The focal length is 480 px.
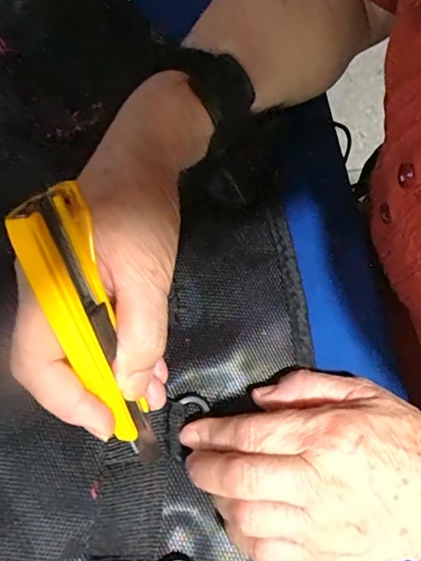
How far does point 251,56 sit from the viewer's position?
280mm

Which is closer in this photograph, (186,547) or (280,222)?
(186,547)

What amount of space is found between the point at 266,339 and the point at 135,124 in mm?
154

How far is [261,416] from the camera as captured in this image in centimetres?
25.2

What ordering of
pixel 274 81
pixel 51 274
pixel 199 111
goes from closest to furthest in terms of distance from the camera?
pixel 51 274
pixel 199 111
pixel 274 81

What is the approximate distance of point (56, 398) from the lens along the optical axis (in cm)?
21.6

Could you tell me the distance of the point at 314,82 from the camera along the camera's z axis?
325 mm

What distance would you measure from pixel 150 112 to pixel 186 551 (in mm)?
241

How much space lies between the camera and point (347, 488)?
23.3cm

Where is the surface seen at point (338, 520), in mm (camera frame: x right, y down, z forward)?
(62, 115, 234)

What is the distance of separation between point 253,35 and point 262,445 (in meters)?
0.230

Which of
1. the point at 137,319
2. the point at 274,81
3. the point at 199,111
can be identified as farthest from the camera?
the point at 274,81

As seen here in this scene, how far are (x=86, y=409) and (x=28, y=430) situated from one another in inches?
3.07

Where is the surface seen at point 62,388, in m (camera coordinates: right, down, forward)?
(-0.065, 0.048, 0.215)

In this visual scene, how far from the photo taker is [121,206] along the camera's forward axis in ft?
0.743

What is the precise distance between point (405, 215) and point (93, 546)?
0.806 ft

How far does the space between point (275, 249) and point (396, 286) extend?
3.37 inches

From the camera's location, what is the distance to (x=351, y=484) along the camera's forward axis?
9.19 inches

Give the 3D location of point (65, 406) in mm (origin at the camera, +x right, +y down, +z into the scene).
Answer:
(-65, 56, 218)

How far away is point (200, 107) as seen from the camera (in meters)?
0.266

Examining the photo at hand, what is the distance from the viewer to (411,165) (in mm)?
235

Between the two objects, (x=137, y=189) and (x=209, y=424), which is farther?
(x=209, y=424)
